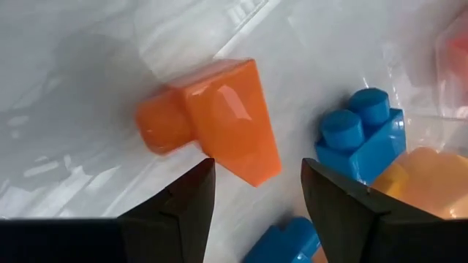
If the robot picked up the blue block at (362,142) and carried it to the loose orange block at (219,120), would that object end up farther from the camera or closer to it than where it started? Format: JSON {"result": "closer"}
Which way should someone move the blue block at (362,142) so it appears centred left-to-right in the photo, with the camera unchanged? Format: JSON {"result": "left"}
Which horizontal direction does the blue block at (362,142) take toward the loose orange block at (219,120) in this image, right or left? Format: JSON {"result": "left"}
